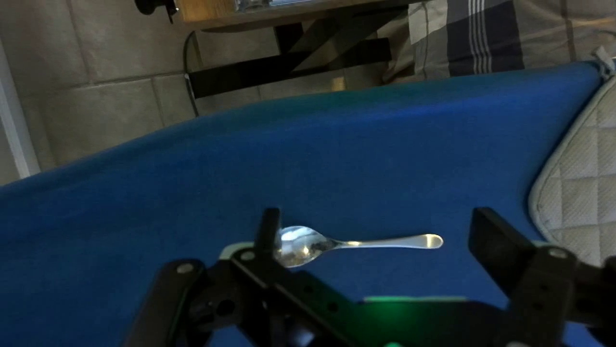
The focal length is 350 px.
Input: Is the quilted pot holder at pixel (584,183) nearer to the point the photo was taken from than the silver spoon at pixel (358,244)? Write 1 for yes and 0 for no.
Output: 0
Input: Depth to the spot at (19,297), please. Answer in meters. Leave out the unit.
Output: 0.242
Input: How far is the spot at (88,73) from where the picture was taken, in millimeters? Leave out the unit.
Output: 1046
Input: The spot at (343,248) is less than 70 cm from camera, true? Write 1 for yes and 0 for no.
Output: 1
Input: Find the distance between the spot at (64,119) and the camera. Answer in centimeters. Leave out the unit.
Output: 103.8
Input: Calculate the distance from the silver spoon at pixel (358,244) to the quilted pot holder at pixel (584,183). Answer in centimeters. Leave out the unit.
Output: 27.5
